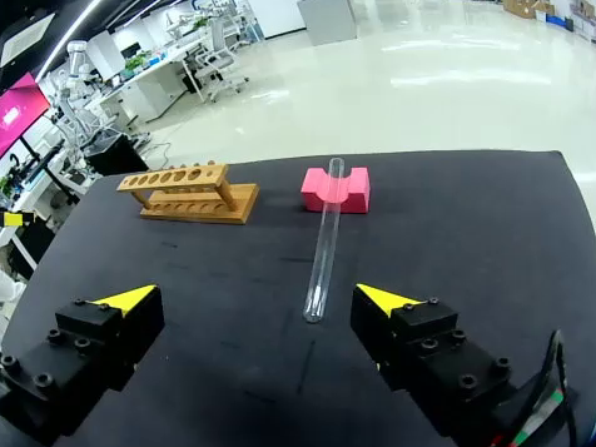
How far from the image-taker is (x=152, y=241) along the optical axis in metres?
0.40

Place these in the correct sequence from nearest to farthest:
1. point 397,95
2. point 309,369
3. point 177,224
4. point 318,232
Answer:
point 309,369, point 318,232, point 177,224, point 397,95

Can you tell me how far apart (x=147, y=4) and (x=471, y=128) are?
22.576 ft

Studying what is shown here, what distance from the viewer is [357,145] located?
165.1cm

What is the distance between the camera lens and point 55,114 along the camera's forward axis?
2487 mm

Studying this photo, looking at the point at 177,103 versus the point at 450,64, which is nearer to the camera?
the point at 450,64

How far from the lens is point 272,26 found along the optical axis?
12.868 feet

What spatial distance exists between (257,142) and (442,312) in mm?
2075

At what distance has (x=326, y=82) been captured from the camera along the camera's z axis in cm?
235.1

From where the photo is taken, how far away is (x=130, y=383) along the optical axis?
245 mm

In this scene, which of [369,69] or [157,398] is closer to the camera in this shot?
[157,398]

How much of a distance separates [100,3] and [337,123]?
5155mm

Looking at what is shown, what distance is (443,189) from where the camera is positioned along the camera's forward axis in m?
0.30

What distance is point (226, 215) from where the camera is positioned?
371mm

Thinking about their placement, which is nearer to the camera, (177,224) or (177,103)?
(177,224)

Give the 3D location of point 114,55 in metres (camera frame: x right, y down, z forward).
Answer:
(-4.151, -3.832, 4.079)

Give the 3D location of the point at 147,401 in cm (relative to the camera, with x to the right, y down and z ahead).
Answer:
(-17.0, 22.4, 22.8)

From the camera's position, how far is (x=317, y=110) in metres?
2.05

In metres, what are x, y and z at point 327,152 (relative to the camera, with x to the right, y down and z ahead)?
(0.199, -0.465, 1.694)

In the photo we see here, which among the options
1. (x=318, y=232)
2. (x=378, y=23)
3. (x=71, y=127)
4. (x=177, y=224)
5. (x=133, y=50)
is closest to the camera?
(x=318, y=232)

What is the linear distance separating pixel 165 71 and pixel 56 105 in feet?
6.10

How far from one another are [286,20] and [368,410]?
5240mm

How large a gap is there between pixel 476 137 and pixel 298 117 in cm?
140.8
